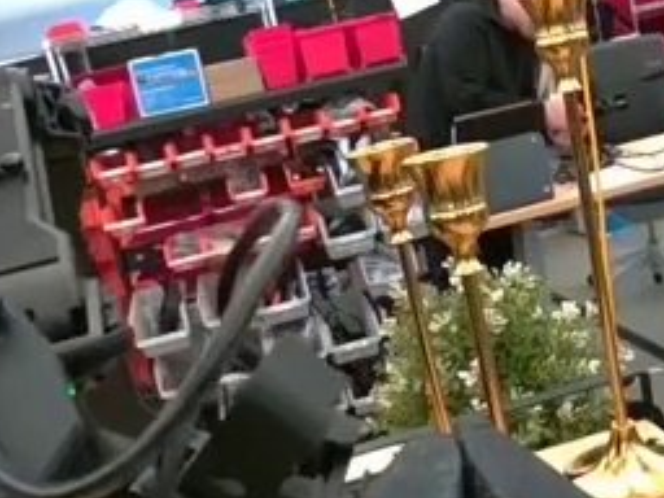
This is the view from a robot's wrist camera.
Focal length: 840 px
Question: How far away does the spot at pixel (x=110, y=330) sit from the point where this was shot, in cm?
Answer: about 33.2 centimeters

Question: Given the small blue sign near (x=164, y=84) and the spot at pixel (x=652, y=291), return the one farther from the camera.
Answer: the spot at pixel (x=652, y=291)

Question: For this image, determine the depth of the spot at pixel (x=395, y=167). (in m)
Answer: about 0.373 meters

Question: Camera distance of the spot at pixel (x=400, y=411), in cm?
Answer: about 60.2 centimeters

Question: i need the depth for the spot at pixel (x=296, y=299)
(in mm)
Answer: about 2362 millimeters

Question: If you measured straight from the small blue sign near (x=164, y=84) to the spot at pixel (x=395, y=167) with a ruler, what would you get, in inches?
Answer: about 77.2 inches

